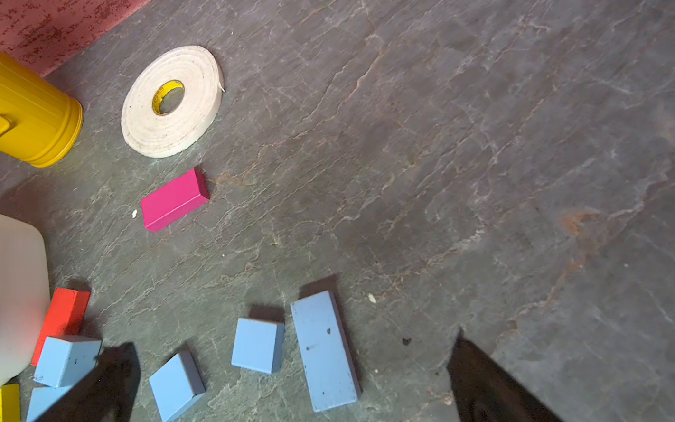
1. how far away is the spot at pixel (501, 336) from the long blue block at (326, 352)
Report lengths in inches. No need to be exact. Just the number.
4
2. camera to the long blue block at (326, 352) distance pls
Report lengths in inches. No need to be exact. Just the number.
8
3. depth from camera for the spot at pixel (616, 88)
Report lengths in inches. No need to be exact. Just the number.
9
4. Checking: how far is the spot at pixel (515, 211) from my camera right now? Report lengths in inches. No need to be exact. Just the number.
9
